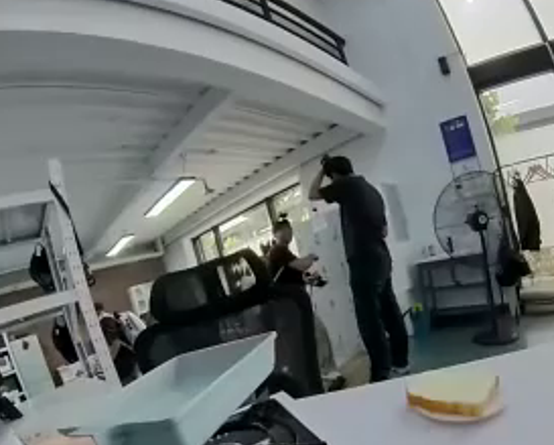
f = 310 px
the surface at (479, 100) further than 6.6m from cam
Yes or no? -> no
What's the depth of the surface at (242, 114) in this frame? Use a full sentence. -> The surface at (242, 114) is at a depth of 3.12m.
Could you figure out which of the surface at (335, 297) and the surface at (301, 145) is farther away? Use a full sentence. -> Measured from the camera, the farther of the surface at (335, 297) and the surface at (301, 145) is the surface at (301, 145).
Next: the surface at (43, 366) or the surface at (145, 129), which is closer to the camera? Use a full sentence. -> From the camera's viewpoint, the closer of the surface at (43, 366) and the surface at (145, 129) is the surface at (145, 129).
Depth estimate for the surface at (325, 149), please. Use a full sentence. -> The surface at (325, 149) is at a depth of 3.85m.
